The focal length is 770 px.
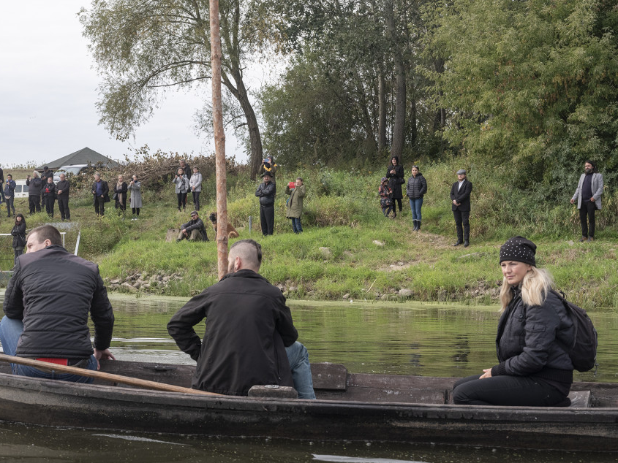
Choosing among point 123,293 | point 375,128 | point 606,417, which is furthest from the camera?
point 375,128

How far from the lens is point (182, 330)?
17.7 feet

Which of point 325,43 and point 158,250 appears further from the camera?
point 325,43

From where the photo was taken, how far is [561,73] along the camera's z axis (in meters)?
20.7

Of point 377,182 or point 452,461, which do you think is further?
point 377,182

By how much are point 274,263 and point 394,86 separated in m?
18.3

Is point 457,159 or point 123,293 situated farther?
point 457,159

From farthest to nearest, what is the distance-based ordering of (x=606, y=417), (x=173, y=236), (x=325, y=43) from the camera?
1. (x=325, y=43)
2. (x=173, y=236)
3. (x=606, y=417)

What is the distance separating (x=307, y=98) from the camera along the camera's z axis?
118 ft

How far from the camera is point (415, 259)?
19.1m

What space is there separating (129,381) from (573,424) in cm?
318

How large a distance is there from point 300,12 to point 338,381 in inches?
983

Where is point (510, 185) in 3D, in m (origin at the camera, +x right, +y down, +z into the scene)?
(5.86, -1.32, 22.42)

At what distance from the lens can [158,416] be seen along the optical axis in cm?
556

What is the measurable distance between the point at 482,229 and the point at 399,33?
11.8 metres

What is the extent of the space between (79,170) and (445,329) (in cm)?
2876

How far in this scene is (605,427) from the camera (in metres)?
4.98

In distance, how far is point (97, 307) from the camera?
6.07 meters

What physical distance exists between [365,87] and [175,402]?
1292 inches

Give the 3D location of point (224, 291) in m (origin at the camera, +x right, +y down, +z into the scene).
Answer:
(-0.58, 0.41, 5.21)

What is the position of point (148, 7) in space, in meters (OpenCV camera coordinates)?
(-6.16, -8.57, 29.41)

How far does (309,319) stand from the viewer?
1369 cm

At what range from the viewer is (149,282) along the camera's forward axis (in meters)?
20.5
